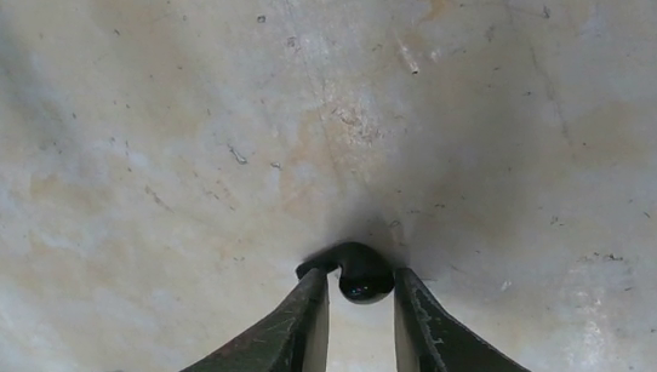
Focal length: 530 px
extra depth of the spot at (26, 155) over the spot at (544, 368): 0.042 m
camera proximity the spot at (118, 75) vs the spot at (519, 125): the spot at (519, 125)
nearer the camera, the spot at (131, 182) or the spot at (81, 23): the spot at (81, 23)
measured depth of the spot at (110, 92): 0.156 m
